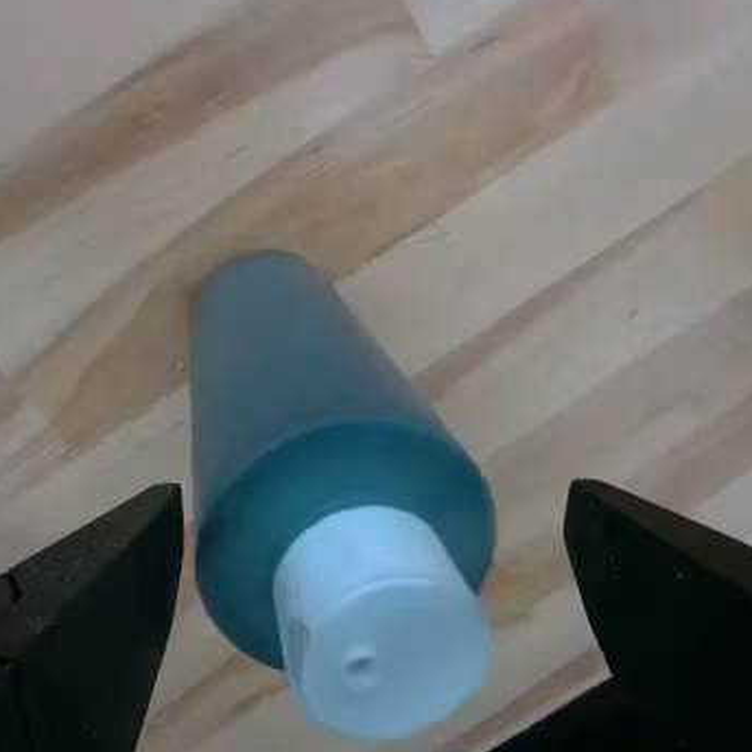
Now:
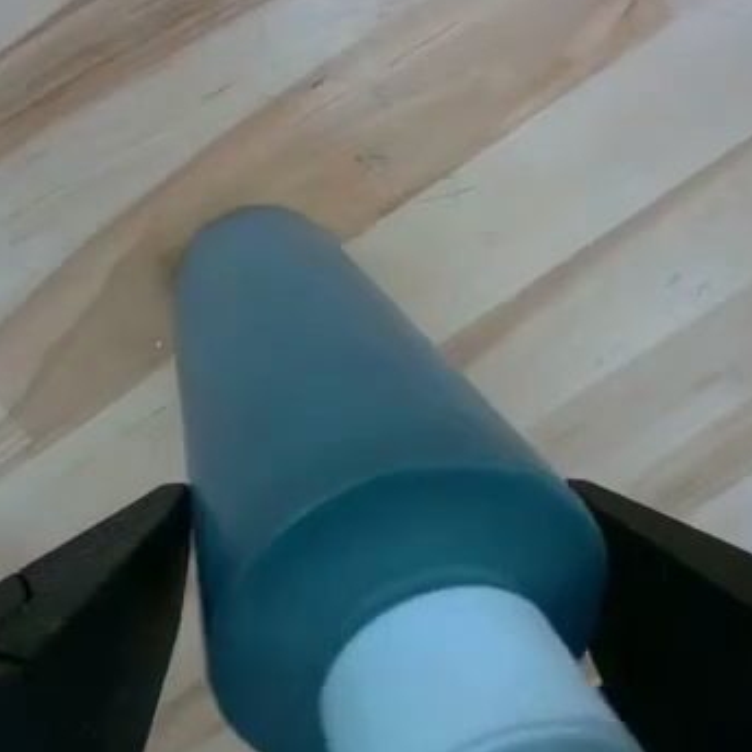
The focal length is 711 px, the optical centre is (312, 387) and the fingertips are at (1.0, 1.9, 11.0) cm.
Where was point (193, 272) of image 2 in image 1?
[206, 304]
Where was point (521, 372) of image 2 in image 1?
[498, 395]
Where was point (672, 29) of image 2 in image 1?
[617, 104]
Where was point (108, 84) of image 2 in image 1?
[146, 149]
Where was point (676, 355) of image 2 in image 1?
[637, 382]
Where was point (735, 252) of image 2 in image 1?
[684, 292]
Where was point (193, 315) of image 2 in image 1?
[210, 337]
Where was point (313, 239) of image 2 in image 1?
[308, 276]
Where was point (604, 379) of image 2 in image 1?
[573, 403]
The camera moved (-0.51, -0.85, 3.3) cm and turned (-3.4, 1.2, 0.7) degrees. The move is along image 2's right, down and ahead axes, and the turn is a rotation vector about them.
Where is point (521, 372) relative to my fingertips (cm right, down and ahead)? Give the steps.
In image 1: (498, 395)
Lens distortion: small
With the camera's turn undone = (498, 395) rotated by (3.4, -1.2, -0.7) degrees = (482, 351)
Parallax in x = 482 - 521 = -39 px
Pixels from centre = 482 - 312 = 170 px
Depth = (focal length * move right - pixels from centre * move ahead) / parallax = (711 * (-0.51) - 170 * 3.3) / (-39) = (-362.61 - 561) / (-39) = -923.61 / (-39) = 23.7 cm
Right of the camera = (x - centre x) * depth / focal length = (521 - 312) * 23.7 / 711 = 7.0 cm
Down from the camera = (y - centre y) * depth / focal length = (372 - 387) * 23.7 / 711 = -0.5 cm
From the fingertips = (right, down, depth) - fingertips = (7.0, -0.5, 23.7) - (1.0, 1.9, 11.0) = (6.0, -2.4, 12.7) cm
Would closing now pinch that exact spot? no
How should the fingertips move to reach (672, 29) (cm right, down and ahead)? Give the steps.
In image 1: (617, 104)
Lens distortion: small
With the camera's turn undone = (617, 104) rotated by (3.4, -1.2, -0.7) degrees = (603, 53)
Parallax in x = 603 - 672 = -69 px
Pixels from centre = 603 - 312 = 291 px
Depth = (focal length * move right - pixels from centre * move ahead) / parallax = (711 * (-0.51) - 291 * 3.3) / (-69) = (-362.61 - 960.3) / (-69) = -1322.91 / (-69) = 19.2 cm
Right of the camera: about 9.9 cm
Down from the camera: about -9.9 cm
From the fingertips = (right, down, depth) - fingertips = (9.9, -9.9, 19.2) - (1.0, 1.9, 11.0) = (8.9, -11.8, 8.2) cm
Would closing now pinch that exact spot? no
